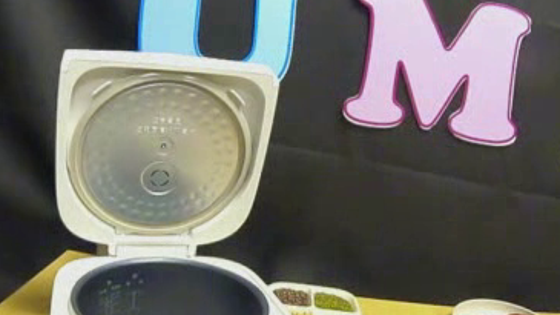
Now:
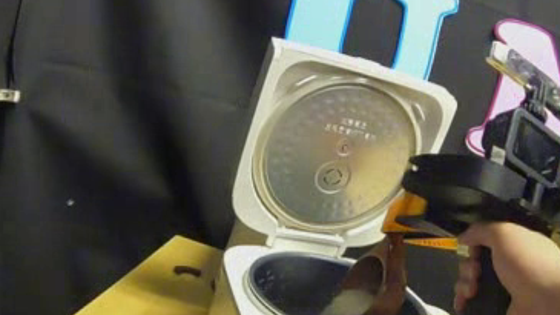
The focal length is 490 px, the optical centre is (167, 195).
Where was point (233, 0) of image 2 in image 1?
[86, 8]
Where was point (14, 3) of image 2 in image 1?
out of view
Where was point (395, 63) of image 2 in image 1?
[249, 47]
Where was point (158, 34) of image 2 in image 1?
[16, 55]
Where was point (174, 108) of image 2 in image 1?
[42, 125]
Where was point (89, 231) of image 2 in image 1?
out of view
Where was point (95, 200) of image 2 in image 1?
out of view
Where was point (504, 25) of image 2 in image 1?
out of view
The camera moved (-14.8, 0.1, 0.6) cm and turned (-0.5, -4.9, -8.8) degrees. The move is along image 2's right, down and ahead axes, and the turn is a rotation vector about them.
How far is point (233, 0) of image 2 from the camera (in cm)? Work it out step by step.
Same point in image 1: (86, 8)
Lens distortion: too large to triangulate
Depth: about 86.4 cm
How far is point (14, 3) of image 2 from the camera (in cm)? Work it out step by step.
Same point in image 1: out of view, so can't triangulate
Depth: about 86.2 cm
